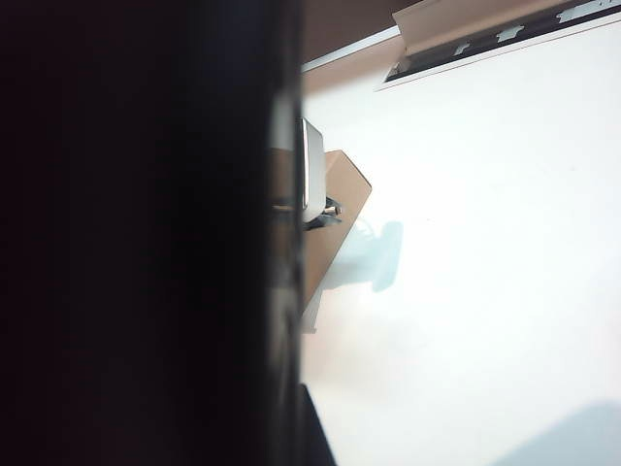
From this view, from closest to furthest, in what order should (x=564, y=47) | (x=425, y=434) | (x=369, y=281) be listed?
1. (x=425, y=434)
2. (x=369, y=281)
3. (x=564, y=47)

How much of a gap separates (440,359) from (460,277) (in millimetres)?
72

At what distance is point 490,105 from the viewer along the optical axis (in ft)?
1.58

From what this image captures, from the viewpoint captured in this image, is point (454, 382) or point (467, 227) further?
point (467, 227)

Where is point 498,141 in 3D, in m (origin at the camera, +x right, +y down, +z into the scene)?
(0.180, -0.089, 0.437)

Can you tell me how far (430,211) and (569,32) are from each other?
0.26m

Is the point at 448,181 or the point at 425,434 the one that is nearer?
the point at 425,434

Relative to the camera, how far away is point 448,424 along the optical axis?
29.2cm

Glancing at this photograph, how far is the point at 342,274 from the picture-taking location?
452 mm

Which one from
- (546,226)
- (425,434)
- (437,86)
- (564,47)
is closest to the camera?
(425,434)

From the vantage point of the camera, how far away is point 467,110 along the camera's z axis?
503mm

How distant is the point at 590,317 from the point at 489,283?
0.07 meters

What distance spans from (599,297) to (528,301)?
4.3cm

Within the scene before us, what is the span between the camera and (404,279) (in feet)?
1.30

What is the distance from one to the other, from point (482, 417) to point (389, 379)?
77 millimetres

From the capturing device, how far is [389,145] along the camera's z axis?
21.85 inches

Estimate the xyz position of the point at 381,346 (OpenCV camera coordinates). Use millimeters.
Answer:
(54, 95, 365)

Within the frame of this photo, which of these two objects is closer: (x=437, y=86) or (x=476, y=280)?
(x=476, y=280)

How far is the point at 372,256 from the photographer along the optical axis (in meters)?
0.44

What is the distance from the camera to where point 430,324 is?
350 millimetres

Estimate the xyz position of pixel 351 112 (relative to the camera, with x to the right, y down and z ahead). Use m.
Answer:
(0.055, -0.185, 0.684)

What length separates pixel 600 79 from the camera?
0.41 m

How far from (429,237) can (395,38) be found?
48.8 cm
